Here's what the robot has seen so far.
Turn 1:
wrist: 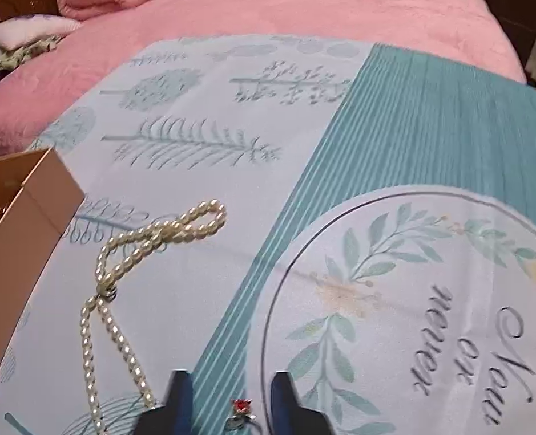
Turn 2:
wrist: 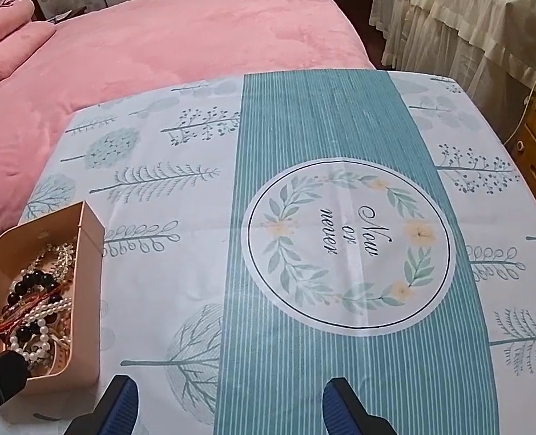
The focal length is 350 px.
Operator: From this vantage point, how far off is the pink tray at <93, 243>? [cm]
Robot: ~31.2 cm
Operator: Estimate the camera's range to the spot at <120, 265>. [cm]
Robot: ~31.9 cm
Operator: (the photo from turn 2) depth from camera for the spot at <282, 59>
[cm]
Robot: ~83.2 cm
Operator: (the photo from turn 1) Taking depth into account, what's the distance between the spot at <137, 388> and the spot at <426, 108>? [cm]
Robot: ~27.8 cm
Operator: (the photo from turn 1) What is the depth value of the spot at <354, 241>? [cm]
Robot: ~17.4 cm
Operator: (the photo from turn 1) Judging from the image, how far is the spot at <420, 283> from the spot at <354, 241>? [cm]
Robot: ~3.9 cm
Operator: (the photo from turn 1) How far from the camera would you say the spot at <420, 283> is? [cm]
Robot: ~15.5 cm
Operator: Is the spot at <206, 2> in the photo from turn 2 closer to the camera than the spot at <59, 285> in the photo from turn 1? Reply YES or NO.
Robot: NO
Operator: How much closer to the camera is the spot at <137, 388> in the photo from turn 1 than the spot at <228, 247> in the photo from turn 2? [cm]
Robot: 18.9 cm
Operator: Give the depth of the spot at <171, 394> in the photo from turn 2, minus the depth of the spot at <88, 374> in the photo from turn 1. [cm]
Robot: 9.9 cm
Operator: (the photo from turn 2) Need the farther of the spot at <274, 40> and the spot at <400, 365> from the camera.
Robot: The spot at <274, 40>
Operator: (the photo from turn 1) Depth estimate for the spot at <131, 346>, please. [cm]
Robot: ~14.7 cm
